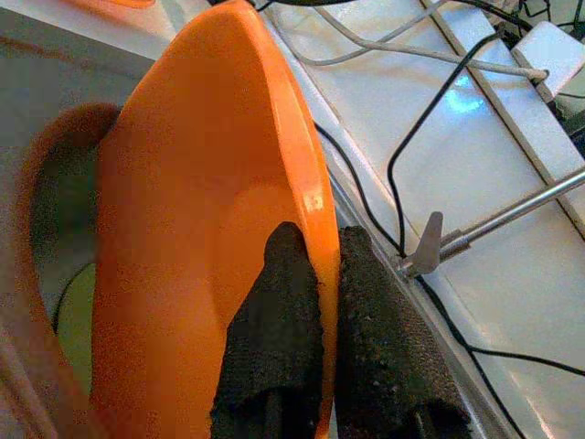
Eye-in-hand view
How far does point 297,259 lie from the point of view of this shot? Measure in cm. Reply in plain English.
The distance from the camera to point 297,259 is 7.5cm.
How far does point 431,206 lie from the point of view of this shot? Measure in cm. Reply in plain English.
The distance from the camera to point 431,206 is 47.3cm.
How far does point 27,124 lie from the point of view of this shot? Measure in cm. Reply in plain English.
The distance from the camera to point 27,124 is 13.0cm.
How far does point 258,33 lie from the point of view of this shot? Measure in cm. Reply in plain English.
The distance from the camera to point 258,33 is 9.8cm.
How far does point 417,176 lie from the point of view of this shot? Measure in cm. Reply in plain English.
The distance from the camera to point 417,176 is 47.2cm.
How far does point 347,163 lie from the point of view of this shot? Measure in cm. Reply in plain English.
The distance from the camera to point 347,163 is 48.1cm.
